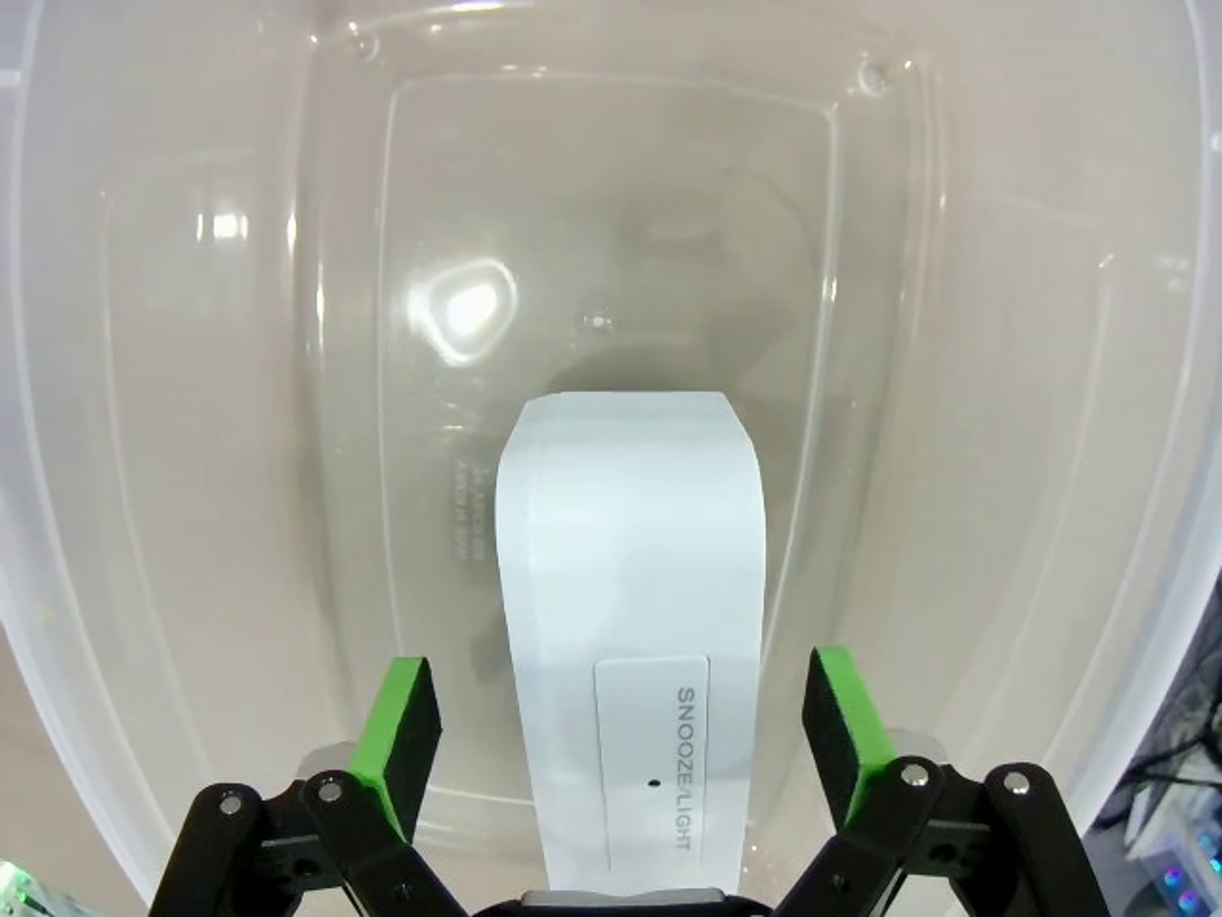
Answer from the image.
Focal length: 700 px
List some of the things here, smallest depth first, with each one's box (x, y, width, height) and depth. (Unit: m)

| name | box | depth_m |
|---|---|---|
| white electronic device | [496, 392, 270, 502] | 0.117 |
| clear plastic bin | [0, 0, 1222, 907] | 0.172 |

